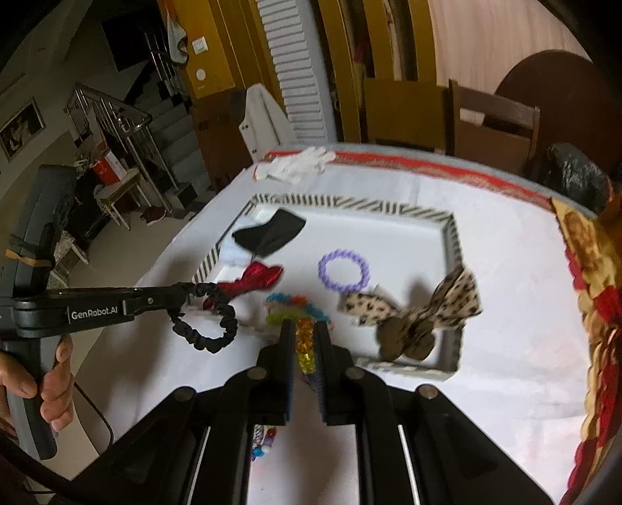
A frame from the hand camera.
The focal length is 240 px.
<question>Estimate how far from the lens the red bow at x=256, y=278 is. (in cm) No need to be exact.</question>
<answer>29 cm</answer>
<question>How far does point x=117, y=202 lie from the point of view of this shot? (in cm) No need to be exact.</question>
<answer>232 cm</answer>
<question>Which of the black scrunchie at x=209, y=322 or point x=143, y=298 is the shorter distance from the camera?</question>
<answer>Point x=143, y=298</answer>
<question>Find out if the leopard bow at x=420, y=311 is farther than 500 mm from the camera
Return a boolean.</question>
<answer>False</answer>
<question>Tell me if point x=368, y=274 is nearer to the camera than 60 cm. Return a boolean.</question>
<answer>True</answer>
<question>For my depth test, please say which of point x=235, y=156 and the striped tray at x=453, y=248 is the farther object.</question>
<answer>Point x=235, y=156</answer>
